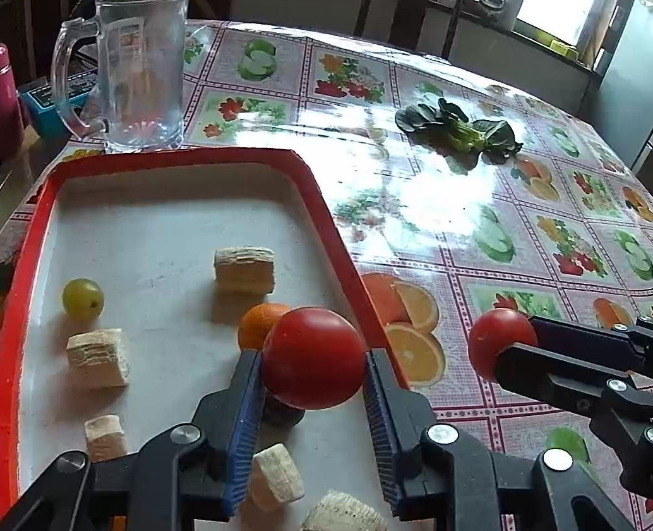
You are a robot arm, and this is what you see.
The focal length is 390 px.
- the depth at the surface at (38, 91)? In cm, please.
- 32.1 centimetres.
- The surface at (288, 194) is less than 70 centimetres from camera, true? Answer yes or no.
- Yes.
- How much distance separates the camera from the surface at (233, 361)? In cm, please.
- 20.8 centimetres.
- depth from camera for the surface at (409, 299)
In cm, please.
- 27.1 centimetres.
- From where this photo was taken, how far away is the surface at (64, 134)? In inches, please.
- 12.8 inches.
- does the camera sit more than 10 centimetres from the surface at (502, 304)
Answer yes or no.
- Yes.
